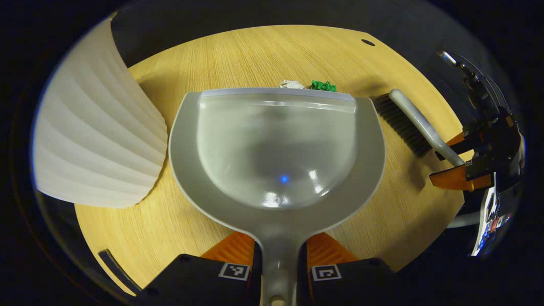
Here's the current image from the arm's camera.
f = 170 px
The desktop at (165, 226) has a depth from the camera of seven inches.
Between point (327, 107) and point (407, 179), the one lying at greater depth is point (407, 179).
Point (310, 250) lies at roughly three inches from the camera.
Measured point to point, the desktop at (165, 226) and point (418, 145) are seventeen inches apart.
